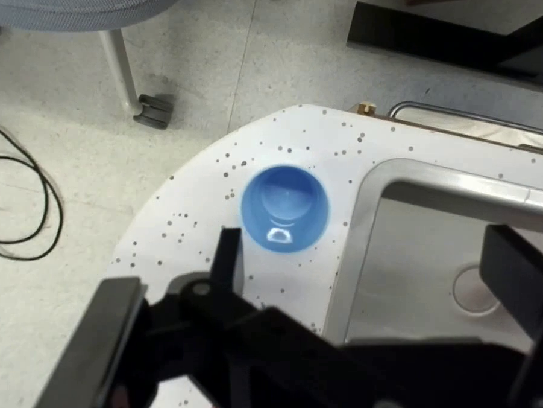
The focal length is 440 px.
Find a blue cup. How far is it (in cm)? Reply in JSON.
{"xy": [285, 204], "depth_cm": 30.9}
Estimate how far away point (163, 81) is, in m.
0.832
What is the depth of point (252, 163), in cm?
30.2
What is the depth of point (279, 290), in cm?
31.7
